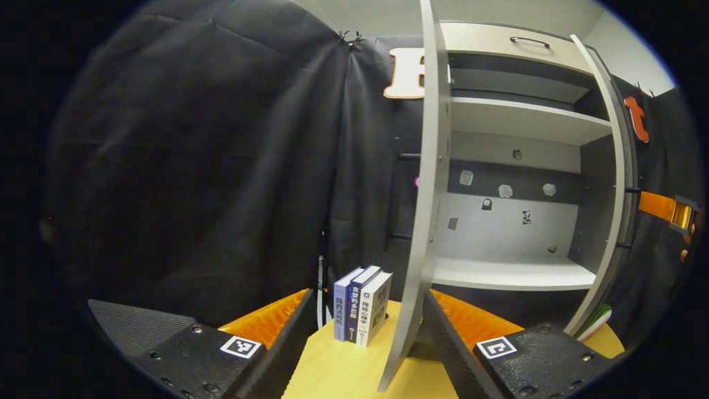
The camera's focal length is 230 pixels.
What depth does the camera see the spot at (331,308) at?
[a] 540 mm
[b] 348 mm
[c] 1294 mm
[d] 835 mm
[d] 835 mm
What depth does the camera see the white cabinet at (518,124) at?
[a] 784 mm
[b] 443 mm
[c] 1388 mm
[b] 443 mm
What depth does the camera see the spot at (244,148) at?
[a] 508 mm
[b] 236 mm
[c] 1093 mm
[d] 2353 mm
[a] 508 mm
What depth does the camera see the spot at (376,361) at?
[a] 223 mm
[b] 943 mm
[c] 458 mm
[c] 458 mm
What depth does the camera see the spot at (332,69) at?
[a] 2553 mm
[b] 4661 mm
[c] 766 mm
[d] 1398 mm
[c] 766 mm
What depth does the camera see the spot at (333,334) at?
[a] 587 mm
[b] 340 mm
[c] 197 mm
[a] 587 mm
